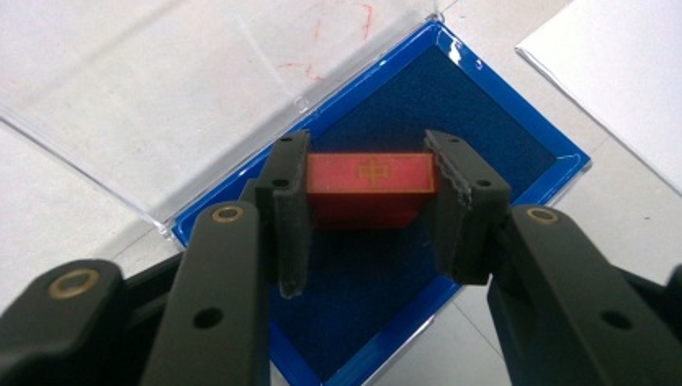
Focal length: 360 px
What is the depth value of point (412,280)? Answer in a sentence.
Along the camera's viewing axis, point (412,280) is 120 millimetres out.

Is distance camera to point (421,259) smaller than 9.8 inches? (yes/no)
yes

